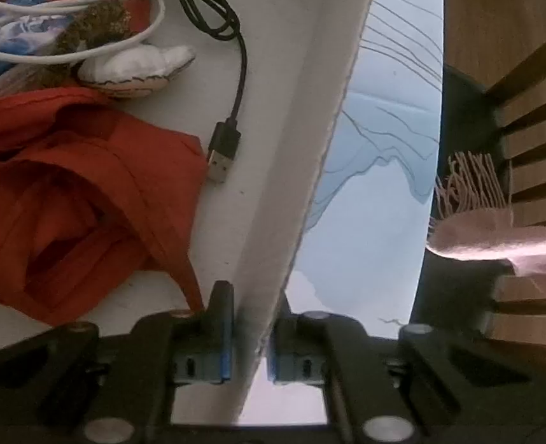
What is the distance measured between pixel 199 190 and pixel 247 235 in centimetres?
3.2

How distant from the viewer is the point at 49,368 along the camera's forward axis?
0.217ft

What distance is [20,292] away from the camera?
0.549 ft

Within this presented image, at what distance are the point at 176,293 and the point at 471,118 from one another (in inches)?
22.12

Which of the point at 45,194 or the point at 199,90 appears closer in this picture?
the point at 45,194

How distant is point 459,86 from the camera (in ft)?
2.111

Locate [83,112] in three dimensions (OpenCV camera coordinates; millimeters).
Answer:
(-83, -47, 192)

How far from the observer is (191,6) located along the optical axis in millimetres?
226

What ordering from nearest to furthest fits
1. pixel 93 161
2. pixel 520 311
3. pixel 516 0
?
1. pixel 93 161
2. pixel 520 311
3. pixel 516 0

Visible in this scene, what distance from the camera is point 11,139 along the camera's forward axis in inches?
6.75

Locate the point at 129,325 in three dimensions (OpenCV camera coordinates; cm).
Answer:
(-6.6, 4.9, 21.1)

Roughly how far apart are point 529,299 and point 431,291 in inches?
5.28

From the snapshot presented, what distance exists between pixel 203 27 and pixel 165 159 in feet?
0.260

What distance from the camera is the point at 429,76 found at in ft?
0.866

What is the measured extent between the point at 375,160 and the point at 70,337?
0.201 metres

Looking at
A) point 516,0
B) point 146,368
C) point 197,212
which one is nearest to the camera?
point 146,368

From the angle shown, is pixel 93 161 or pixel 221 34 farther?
pixel 221 34

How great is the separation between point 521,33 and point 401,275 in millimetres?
1350

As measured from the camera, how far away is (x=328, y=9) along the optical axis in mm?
221

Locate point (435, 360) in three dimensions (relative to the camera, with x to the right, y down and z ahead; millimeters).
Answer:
(26, 23, 71)

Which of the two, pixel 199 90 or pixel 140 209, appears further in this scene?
pixel 199 90

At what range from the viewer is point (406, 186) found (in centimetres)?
24.9

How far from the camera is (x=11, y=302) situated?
0.554 ft
